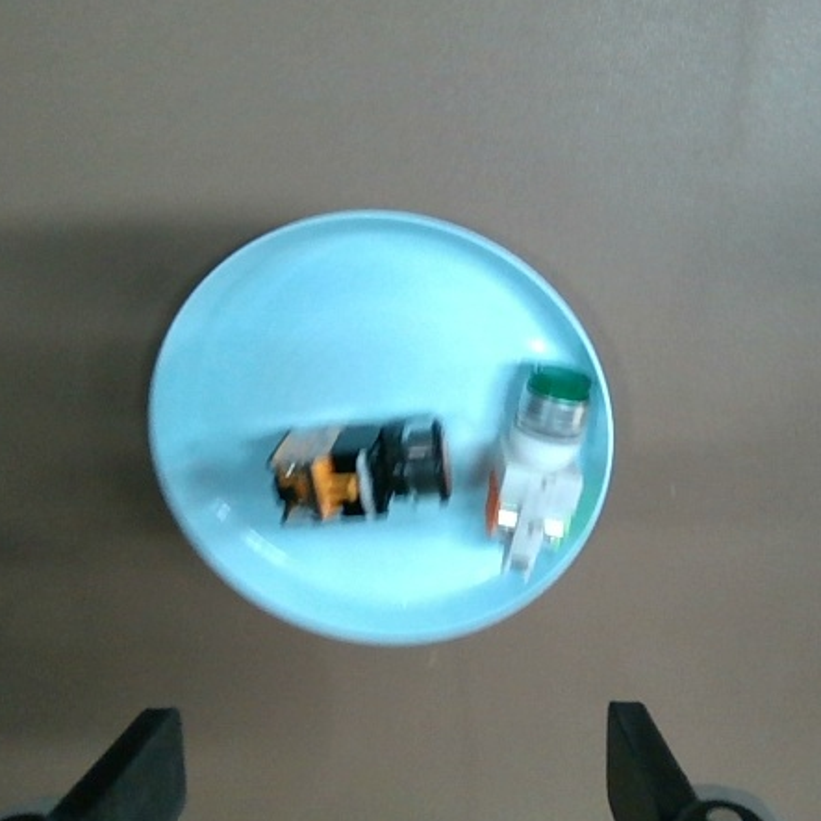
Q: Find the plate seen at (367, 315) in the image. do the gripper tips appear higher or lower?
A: lower
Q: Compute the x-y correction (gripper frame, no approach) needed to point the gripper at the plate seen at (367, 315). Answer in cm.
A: 2.0 centimetres to the left, 10.3 centimetres up
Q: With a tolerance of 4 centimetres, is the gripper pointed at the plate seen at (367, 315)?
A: nope
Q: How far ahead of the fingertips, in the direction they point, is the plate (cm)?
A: 12.6 centimetres
